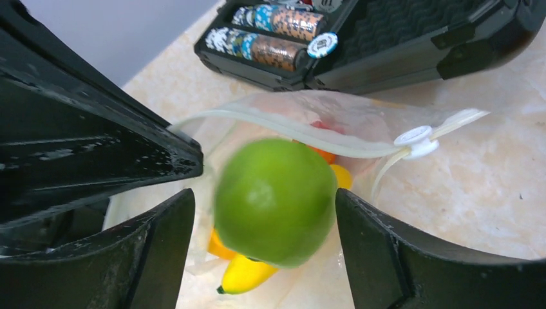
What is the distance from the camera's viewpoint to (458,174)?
11.41 inches

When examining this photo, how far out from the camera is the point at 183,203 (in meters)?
0.126

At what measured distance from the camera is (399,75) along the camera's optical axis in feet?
0.746

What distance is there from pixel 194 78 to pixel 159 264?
0.440 meters

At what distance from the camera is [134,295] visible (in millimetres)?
81

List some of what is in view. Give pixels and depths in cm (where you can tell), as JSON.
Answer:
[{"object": "green apple", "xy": [275, 199], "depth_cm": 13.6}, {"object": "yellow banana", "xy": [248, 273], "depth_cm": 21.4}, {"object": "bag", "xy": [360, 116]}]

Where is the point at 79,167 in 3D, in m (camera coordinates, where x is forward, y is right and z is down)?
(0.106, -0.074, 0.004)

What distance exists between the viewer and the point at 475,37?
0.536ft

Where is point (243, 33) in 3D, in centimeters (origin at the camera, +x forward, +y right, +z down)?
(39.2, -4.2, -17.4)

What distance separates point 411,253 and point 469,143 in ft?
0.950

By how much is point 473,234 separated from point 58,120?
0.327 metres

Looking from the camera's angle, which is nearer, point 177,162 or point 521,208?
point 177,162

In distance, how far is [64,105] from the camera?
89 mm

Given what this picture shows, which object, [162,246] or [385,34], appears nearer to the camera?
[162,246]

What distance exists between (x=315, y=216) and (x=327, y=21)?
1.012ft

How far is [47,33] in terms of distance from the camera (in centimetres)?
9.7

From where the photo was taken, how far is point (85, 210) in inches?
14.83

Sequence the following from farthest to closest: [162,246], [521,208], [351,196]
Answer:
[521,208]
[351,196]
[162,246]
